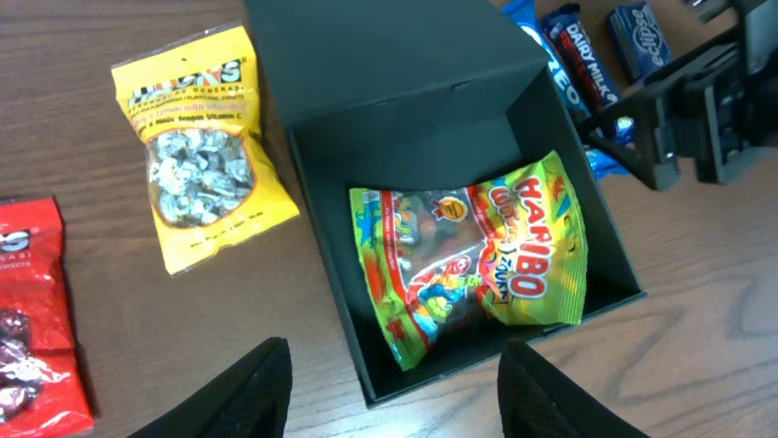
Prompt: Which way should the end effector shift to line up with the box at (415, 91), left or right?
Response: right

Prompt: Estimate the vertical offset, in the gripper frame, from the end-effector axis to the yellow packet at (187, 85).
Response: up: 3.4cm

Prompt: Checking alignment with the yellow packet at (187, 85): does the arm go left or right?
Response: left

